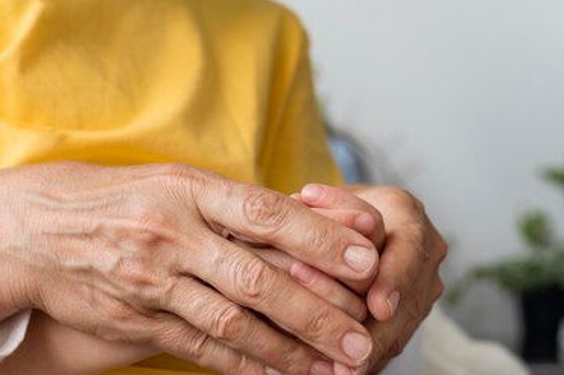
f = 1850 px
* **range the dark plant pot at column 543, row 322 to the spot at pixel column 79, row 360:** 1.23 m
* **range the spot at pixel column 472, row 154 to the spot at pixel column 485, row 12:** 0.16 m
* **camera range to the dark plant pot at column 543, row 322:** 1.93 m
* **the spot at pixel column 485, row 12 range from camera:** 2.04 m
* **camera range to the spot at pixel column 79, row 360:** 0.78 m
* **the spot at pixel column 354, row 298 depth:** 0.74 m
